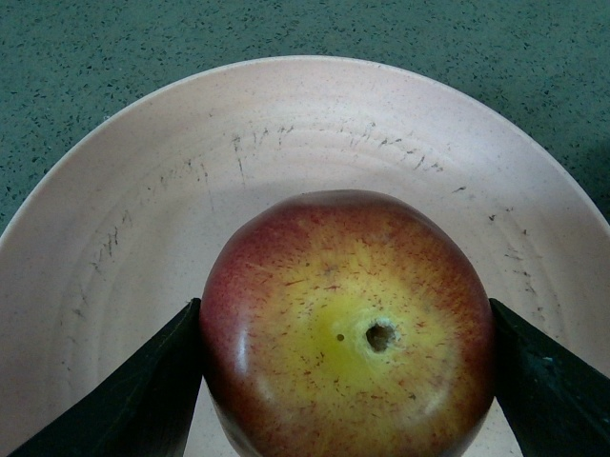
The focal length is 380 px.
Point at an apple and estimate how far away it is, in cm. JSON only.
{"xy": [346, 321], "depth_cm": 7.7}
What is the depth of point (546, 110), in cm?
20.3
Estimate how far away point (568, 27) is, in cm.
23.2
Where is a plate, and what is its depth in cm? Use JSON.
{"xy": [117, 237], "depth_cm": 15.2}
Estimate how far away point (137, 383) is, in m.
0.07
